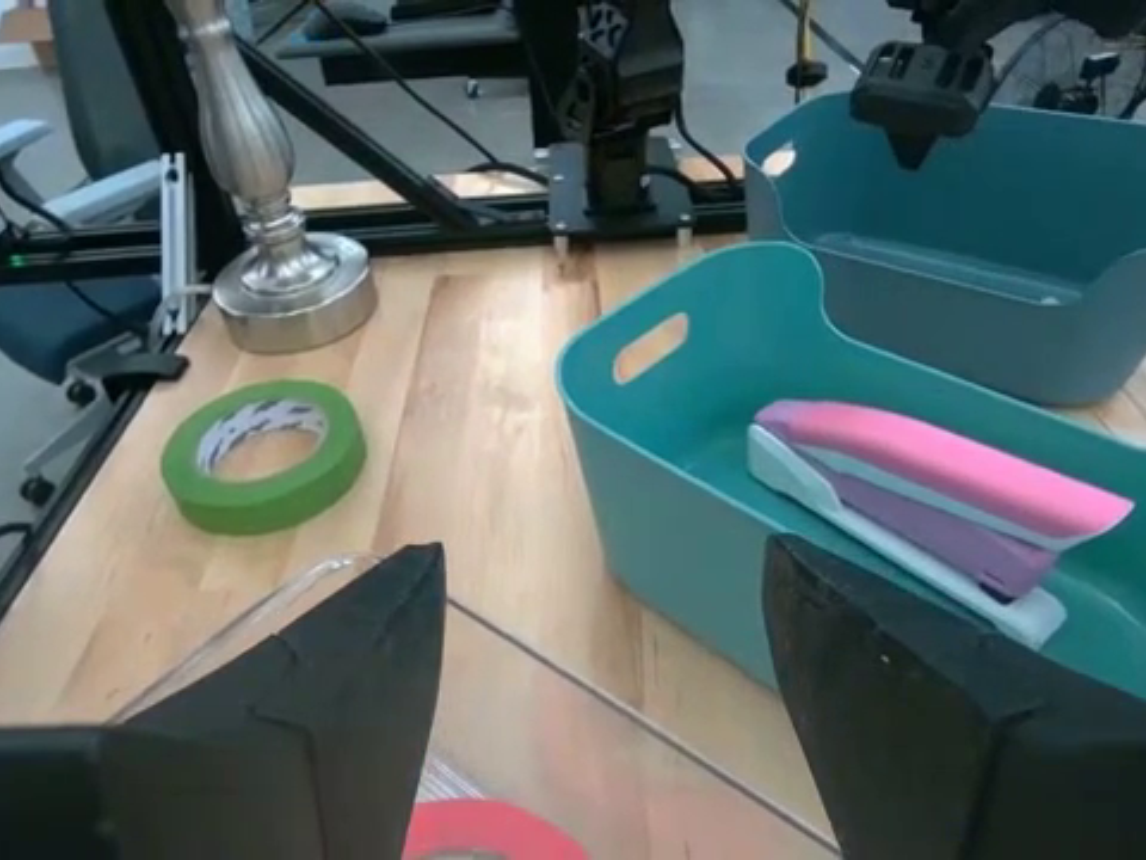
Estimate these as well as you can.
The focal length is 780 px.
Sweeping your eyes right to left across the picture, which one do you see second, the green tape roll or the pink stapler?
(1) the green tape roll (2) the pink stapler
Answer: (1) the green tape roll
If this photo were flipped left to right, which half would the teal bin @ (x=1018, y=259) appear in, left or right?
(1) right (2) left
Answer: (2) left
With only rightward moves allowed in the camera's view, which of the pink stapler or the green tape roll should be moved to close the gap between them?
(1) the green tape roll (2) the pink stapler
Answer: (1) the green tape roll
